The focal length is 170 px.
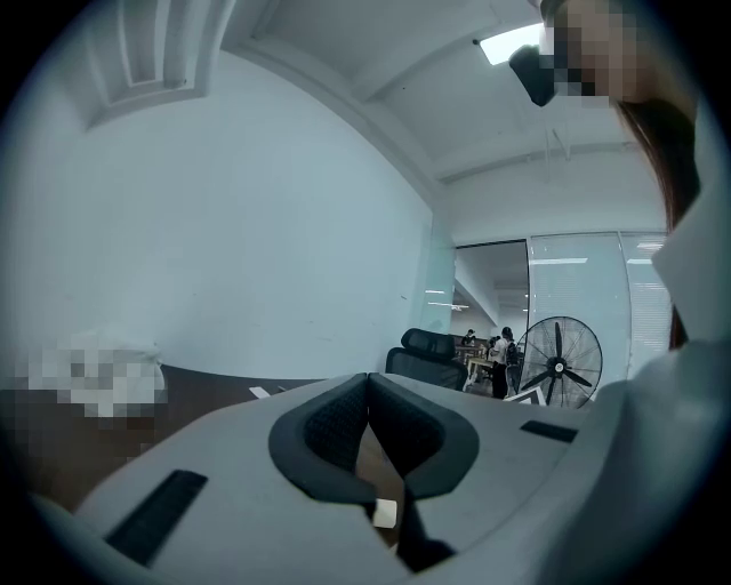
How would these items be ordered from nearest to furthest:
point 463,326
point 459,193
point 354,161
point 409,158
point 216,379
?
point 216,379
point 354,161
point 409,158
point 459,193
point 463,326

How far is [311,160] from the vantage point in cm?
91.4

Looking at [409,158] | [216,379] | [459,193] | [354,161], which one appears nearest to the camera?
[216,379]

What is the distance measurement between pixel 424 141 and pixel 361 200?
78.84 inches

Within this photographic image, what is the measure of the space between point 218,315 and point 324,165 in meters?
1.085

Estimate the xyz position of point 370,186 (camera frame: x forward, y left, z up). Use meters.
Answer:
(1.270, -0.026, 0.849)

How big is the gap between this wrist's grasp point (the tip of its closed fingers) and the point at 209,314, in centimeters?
86.5

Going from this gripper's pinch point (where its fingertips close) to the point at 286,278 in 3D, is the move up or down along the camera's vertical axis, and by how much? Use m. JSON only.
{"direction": "up", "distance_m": 0.124}

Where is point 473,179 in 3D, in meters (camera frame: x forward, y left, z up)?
(2.362, -1.796, 1.901)

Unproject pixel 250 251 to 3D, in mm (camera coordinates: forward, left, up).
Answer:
(728, 561, 192)

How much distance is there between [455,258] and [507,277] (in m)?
2.432

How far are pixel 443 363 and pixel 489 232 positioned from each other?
2082 mm

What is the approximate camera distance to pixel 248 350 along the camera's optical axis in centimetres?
71.9

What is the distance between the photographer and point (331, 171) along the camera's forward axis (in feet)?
3.346

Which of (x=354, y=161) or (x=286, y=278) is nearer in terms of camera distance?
(x=286, y=278)

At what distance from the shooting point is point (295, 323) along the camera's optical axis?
34.93 inches

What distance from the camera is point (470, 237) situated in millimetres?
2283

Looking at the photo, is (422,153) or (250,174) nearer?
(250,174)

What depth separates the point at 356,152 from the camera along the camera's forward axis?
3.827 feet

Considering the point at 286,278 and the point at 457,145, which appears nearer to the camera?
the point at 286,278

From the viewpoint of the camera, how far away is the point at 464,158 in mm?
2107

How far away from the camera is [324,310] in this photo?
1.015 meters

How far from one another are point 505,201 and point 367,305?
2.550 meters

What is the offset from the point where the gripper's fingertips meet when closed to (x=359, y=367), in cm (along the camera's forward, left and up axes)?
(109.3, 6.8, -50.1)

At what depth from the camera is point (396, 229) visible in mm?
1496

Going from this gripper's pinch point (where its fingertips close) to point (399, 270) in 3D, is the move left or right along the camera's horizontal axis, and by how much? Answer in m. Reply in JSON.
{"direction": "right", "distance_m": 0.274}

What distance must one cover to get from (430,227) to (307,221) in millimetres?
1549
